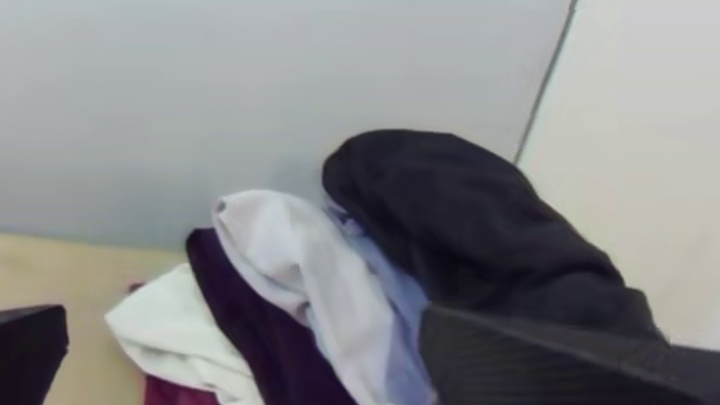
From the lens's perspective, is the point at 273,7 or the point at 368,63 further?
the point at 368,63

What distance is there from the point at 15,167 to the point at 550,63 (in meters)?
0.704

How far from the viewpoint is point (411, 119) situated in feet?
2.342

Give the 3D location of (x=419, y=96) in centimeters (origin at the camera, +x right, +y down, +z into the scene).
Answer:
(7.6, -13.0, 70.1)

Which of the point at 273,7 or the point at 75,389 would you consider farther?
the point at 273,7

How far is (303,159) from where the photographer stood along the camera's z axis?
27.11 inches

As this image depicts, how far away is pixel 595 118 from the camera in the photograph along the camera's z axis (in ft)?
2.311

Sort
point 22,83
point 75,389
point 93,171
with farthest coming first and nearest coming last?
point 93,171 → point 22,83 → point 75,389

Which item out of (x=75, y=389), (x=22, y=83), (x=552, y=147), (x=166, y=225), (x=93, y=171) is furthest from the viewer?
(x=552, y=147)

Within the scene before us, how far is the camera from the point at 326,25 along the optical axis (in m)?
0.613

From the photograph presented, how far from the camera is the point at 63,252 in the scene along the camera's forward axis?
48.7 cm

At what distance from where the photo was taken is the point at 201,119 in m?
0.619

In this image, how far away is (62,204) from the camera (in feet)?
1.996

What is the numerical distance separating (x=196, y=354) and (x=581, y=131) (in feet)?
1.891

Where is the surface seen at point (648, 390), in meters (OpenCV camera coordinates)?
(0.033, 0.021, 0.055)

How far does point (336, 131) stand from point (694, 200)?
1.470 ft

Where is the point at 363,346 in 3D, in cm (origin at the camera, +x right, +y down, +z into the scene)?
(0.4, 8.3, 32.2)

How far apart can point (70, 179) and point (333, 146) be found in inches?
12.56

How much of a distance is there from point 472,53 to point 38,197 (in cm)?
56.2

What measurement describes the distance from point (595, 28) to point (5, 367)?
0.762 m

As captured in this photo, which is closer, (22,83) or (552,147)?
(22,83)

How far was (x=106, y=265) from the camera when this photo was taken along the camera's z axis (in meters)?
0.495

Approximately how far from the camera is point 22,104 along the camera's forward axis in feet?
1.757
